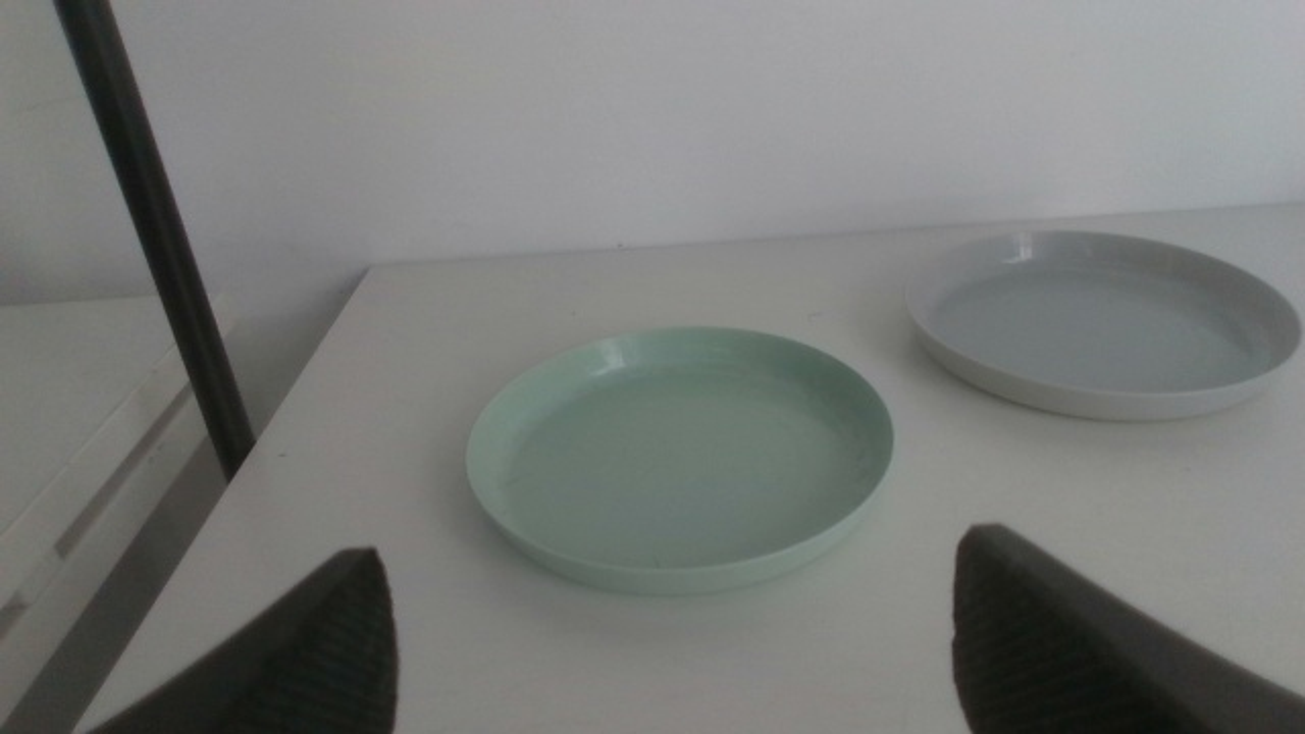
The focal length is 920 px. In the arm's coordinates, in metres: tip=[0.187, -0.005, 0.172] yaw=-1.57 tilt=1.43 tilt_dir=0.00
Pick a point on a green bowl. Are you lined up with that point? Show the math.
Green bowl: at (684, 453)
Spot straight below the gripper: below the picture
Offset right in the picture ≈ 0.008 m
Offset up in the picture ≈ 0.273 m
Picture right, in the arm's axes = (cos(yaw), sin(yaw)) = (cos(-1.57), sin(-1.57)) = (0.001, -1.000)
Picture up, in the arm's axes = (-sin(yaw), cos(yaw)) = (1.000, 0.001)
Move = offset right × picture right + offset up × picture up = 0.008 × (0.001, -1.000) + 0.273 × (1.000, 0.001) = (0.273, -0.008) m
Goal = tip + move = (0.187, -0.005) + (0.273, -0.008) = (0.460, -0.013) m
Distance to move = √(0.273² + (-0.008)²) = 0.273 m
Lined up (within 0.02 m)? 0.273 ≥ 0.02, so no
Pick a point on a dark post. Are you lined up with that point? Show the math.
Dark post: at (158, 233)
Spot straight below the gripper: below the picture
Offset right in the picture ≈ -0.232 m
Offset up in the picture ≈ 0.318 m
Picture right, in the arm's axes = (cos(yaw), sin(yaw)) = (cos(-1.57), sin(-1.57)) = (0.001, -1.000)
Picture up, in the arm's axes = (-sin(yaw), cos(yaw)) = (1.000, 0.001)
Move = offset right × picture right + offset up × picture up = -0.232 × (0.001, -1.000) + 0.318 × (1.000, 0.001) = (0.318, 0.232) m
Goal = tip + move = (0.187, -0.005) + (0.318, 0.232) = (0.505, 0.227) m
Distance to move = √(0.318² + 0.232²) = 0.394 m
Lined up (within 0.02 m)? 0.394 ≥ 0.02, so no
